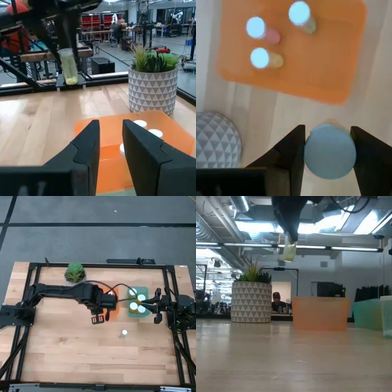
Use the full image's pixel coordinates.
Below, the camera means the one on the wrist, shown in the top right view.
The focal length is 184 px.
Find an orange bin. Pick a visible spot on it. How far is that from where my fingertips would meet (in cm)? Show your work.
Where the fingertips would meet: pixel (330, 135), depth ~ 11.0 cm
Orange bin: pixel (317, 67), depth ~ 29.2 cm
Ahead = object depth - fingertip depth = 29.2 - 11.0 = 18.2 cm
Right of the fingertips ~ -0.3 cm
Down from the fingertips ~ -7.6 cm
Distance = sqrt(ahead**2 + right**2 + down**2) = sqrt(18.2**2 + (-0.3)**2 + (-7.6)**2) = 19.7 cm
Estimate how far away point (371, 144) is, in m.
0.077
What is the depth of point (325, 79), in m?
0.292
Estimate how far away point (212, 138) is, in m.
0.277
